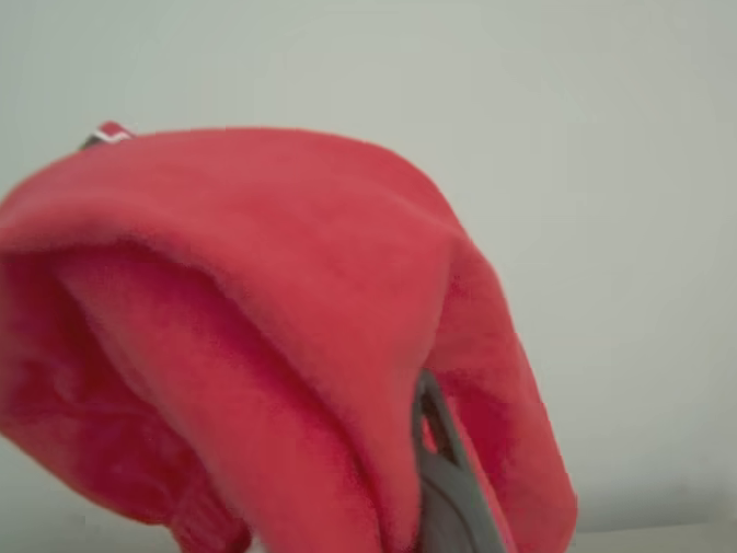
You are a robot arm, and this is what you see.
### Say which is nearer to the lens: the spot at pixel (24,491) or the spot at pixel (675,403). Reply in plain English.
The spot at pixel (24,491) is closer.

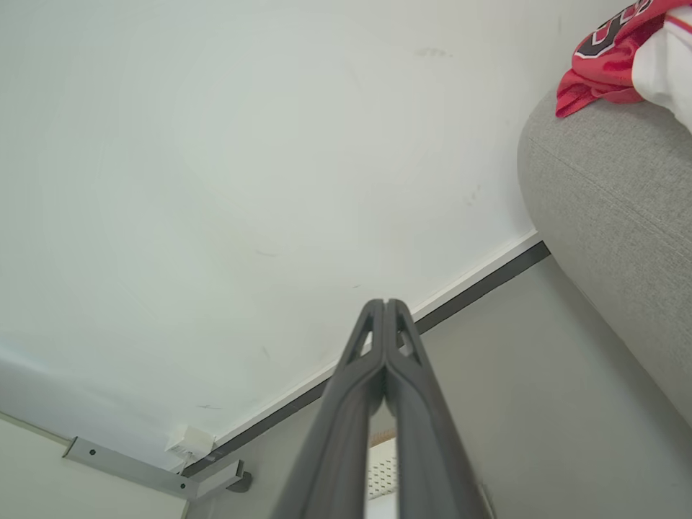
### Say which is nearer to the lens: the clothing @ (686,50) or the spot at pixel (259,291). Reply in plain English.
The clothing @ (686,50) is closer.

